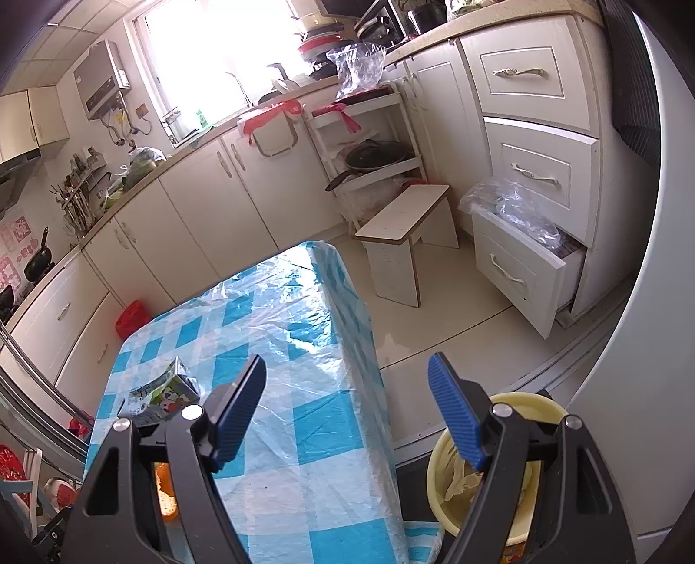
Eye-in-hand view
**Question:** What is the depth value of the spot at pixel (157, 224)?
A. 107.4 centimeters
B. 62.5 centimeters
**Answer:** A. 107.4 centimeters

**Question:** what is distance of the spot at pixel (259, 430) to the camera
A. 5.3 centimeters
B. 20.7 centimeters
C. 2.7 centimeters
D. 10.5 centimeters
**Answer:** B. 20.7 centimeters

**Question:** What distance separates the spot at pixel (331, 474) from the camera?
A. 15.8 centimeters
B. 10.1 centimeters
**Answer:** A. 15.8 centimeters

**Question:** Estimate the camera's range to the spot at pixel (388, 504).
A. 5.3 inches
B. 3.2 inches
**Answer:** A. 5.3 inches

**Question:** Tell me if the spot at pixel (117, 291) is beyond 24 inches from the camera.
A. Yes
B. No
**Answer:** A. Yes

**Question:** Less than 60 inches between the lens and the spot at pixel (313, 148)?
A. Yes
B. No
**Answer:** A. Yes

